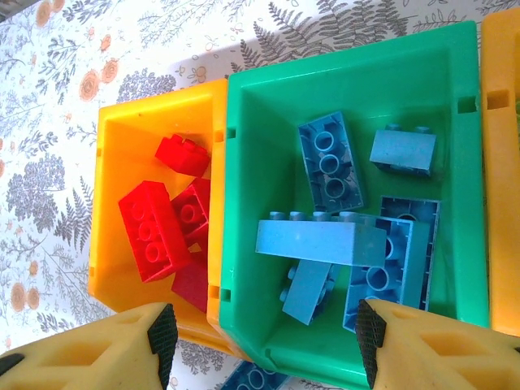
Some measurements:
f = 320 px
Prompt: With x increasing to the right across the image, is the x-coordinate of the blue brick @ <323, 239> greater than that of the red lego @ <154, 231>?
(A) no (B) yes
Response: (B)

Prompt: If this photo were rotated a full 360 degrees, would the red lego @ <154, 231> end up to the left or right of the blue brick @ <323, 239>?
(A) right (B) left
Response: (B)

